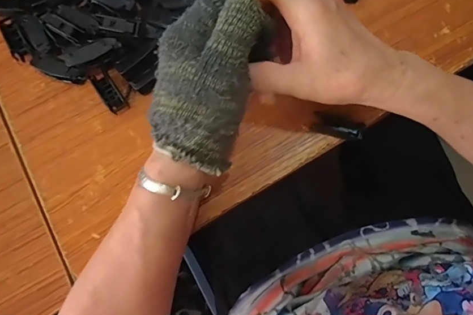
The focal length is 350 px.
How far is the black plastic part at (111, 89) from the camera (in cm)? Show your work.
Opposite edges: (93, 74), (119, 112)
Real size ≈ 4.4 cm
Apparent size = √((119 − 93)² + (112 − 74)²) = 46 px
Distance = focal length × real size / apparent size = 350 × 4.4 / 46 = 33.5 cm
